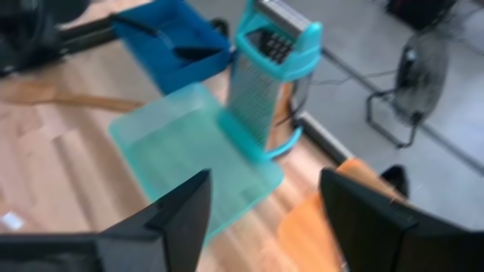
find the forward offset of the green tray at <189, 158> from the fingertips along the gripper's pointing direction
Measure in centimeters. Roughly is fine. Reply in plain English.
Still 32 cm.

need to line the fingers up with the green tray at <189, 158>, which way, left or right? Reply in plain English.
Left, I think.

